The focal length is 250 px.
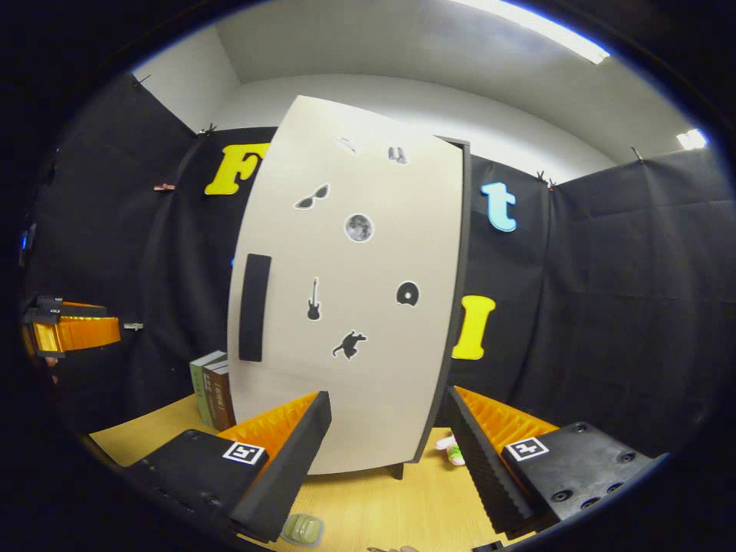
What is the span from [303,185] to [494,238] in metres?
0.867

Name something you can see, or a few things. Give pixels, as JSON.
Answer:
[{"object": "yellow wooden bench", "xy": [419, 506]}]

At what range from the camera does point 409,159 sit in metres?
0.375

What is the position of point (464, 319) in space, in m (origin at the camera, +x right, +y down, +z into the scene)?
(0.379, 0.192, 0.893)

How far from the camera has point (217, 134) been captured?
843 mm

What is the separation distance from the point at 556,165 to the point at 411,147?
133.7cm

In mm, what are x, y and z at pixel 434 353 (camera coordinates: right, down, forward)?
(112, 150, 385)

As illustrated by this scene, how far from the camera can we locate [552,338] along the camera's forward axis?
804 mm

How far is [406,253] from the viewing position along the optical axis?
0.368 m

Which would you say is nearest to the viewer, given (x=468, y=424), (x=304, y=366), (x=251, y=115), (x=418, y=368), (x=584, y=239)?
(x=468, y=424)

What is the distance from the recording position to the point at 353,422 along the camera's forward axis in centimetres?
33.3

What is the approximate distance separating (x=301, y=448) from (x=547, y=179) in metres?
1.525

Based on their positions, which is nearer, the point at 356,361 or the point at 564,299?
the point at 356,361

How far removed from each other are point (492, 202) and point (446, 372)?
0.874 m

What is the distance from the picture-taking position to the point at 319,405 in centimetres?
12.7

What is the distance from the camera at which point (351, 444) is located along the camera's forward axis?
1.087ft

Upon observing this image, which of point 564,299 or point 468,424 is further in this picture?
point 564,299

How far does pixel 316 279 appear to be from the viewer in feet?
1.040
